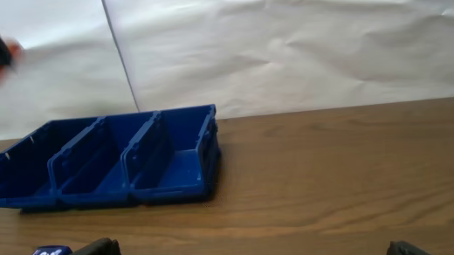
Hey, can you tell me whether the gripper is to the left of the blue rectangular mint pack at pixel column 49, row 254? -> no
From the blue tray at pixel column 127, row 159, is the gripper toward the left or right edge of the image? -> right
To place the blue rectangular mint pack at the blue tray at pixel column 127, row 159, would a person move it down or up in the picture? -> up
